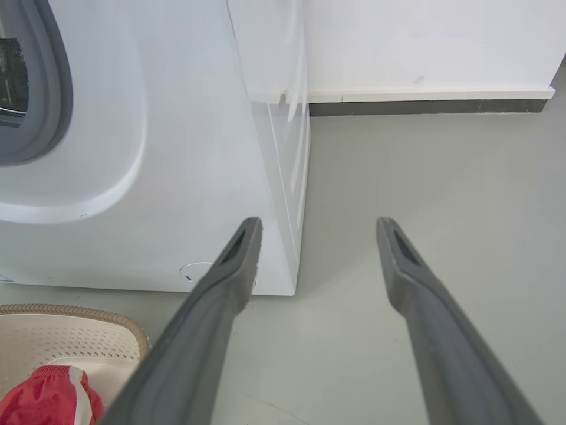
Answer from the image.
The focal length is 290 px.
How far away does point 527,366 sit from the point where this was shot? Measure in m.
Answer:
0.385 m.
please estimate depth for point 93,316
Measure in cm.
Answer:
37.7 cm.
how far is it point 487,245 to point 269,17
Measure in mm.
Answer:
540 mm.
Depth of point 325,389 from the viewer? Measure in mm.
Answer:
417 mm.
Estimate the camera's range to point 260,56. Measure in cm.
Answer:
24.3 cm.
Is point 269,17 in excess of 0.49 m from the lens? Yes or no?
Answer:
No.
